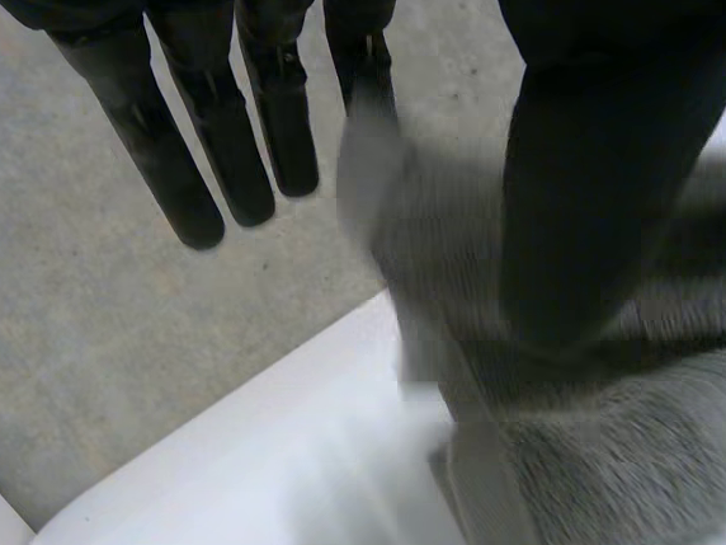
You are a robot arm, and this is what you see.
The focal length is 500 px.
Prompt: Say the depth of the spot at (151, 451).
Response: The distance between the lens and the spot at (151, 451) is 53.2cm.

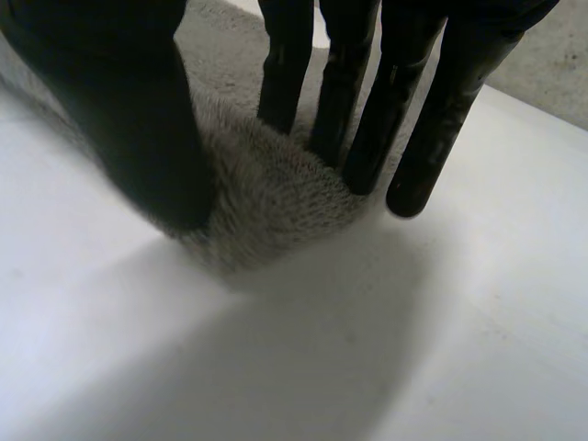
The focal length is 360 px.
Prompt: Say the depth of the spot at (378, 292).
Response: The distance between the lens and the spot at (378, 292) is 25.1cm.

